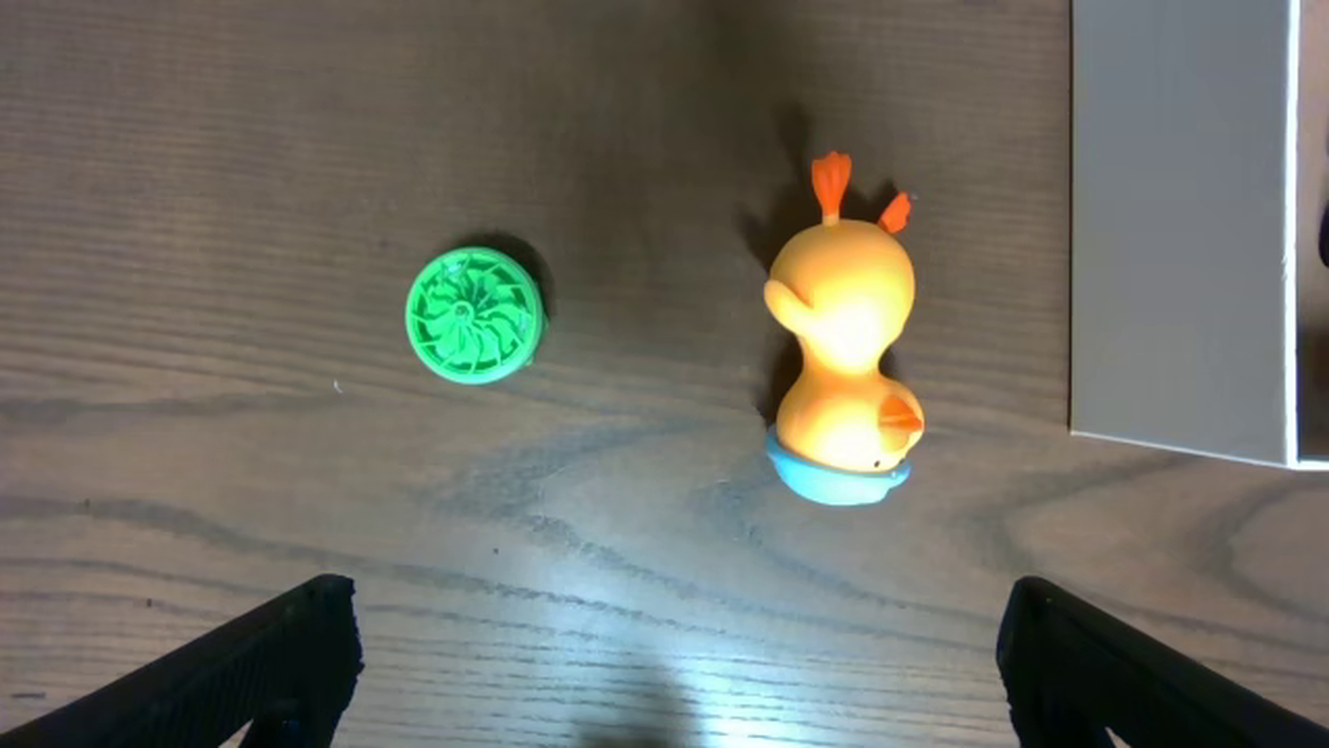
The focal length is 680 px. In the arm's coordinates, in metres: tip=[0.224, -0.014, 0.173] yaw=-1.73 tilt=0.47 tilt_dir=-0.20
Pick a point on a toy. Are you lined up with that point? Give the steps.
Toy: at (846, 429)
Where the gripper would land: (657, 463)
Offset right in the picture ~ 0.064 m
Offset up in the picture ~ 0.018 m
Picture right, in the arm's axes = (cos(yaw), sin(yaw)) = (cos(-1.73), sin(-1.73)) = (-0.159, -0.987)
Picture up, in the arm's axes = (-sin(yaw), cos(yaw)) = (0.987, -0.159)
Move = offset right * picture right + offset up * picture up = 0.064 * (-0.159, -0.987) + 0.018 * (0.987, -0.159) = (0.008, -0.066) m
New position = tip + move = (0.224, -0.014) + (0.008, -0.066) = (0.232, -0.080) m
Length of the move = sqrt(0.008**2 + (-0.066)**2) = 0.066 m
Lined up (within 0.02 m)? 0.066 >= 0.02, so no
